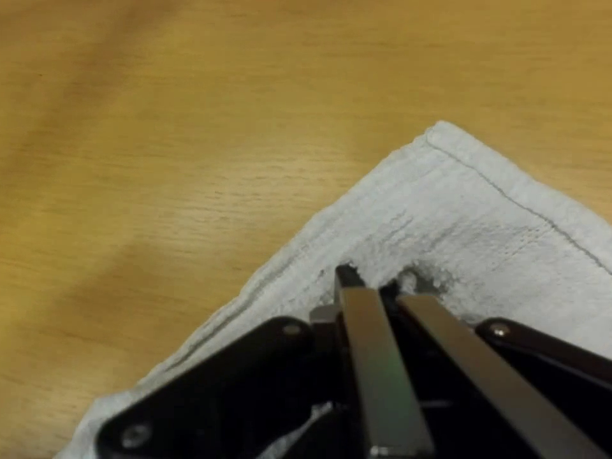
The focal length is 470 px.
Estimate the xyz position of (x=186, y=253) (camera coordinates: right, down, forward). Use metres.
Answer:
(-0.057, 0.011, 0.221)

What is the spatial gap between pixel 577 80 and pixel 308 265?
13.8 cm

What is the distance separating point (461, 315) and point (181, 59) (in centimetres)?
20.2

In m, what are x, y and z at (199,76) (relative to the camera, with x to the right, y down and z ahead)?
(-0.059, -0.085, 0.257)

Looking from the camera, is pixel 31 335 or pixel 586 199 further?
pixel 31 335

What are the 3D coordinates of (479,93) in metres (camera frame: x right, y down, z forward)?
(0.077, -0.061, 0.213)

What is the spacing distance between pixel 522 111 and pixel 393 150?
5.6cm

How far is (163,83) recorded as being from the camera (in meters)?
0.262

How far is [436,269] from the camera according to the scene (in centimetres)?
18.4

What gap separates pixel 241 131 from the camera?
0.237m

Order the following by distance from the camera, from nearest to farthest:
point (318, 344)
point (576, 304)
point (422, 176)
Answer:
point (318, 344), point (576, 304), point (422, 176)

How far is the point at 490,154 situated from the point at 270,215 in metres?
0.097

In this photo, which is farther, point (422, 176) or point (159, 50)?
point (159, 50)

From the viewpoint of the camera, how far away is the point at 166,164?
0.793ft

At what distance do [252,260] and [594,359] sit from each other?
135 millimetres

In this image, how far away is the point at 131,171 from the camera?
24.6cm

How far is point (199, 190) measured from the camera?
23.1 centimetres

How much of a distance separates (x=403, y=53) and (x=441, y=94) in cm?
3.1

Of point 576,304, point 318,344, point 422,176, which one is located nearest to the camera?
point 318,344

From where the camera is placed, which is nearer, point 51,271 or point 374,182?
point 374,182

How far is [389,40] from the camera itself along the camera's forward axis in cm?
23.5

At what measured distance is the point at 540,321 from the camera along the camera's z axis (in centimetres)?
17.0

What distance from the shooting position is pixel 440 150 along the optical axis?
0.202m
